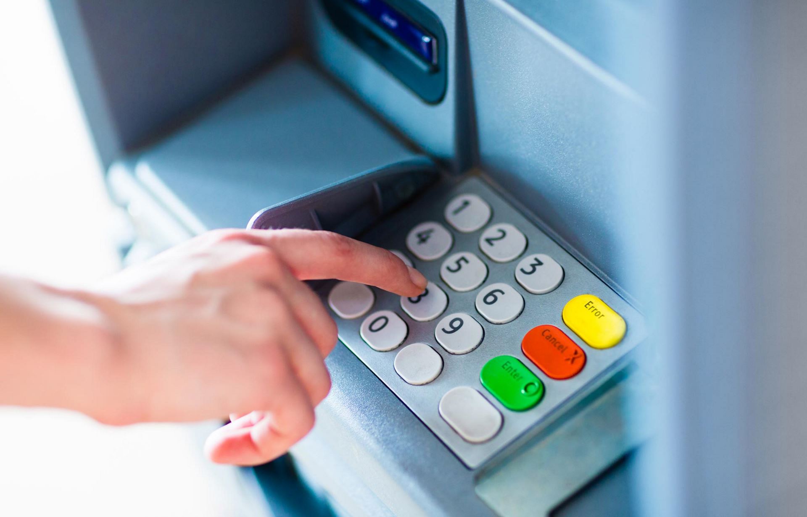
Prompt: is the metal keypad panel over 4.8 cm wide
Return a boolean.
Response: True

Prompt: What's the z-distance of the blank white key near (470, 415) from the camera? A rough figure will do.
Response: 44 cm.

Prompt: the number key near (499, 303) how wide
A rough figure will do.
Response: 2 cm.

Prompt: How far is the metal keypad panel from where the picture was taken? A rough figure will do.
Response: 46 cm.

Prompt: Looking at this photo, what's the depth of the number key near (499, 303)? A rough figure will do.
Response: 46 cm.

